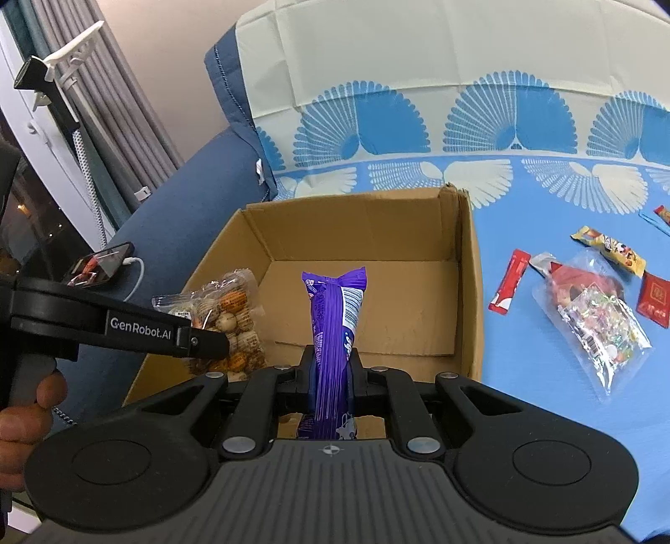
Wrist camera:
<question>Along the optical axis, what's the offset from pixel <340, 413> to pixel <545, 155>?</question>
<answer>Around 345 millimeters</answer>
<question>dist pixel <576, 237> to pixel <323, 88>?</question>
<answer>Around 492 millimeters</answer>
<question>Give me the range from the camera to the red stick packet.</question>
<answer>Around 336 millimeters</answer>
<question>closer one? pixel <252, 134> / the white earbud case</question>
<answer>White earbud case not visible</answer>
